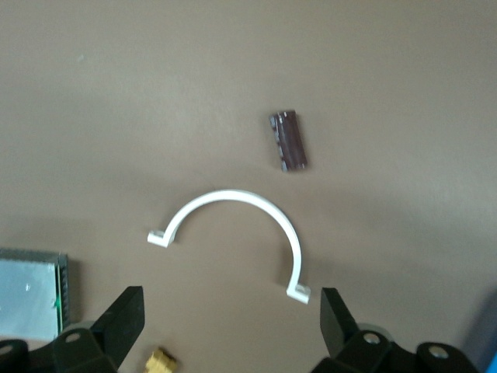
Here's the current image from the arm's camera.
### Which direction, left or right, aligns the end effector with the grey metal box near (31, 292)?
left

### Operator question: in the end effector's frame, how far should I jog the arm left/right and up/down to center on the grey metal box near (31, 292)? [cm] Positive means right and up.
[-25.6, -7.9]

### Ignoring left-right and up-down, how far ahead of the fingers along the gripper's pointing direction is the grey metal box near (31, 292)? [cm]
19.0

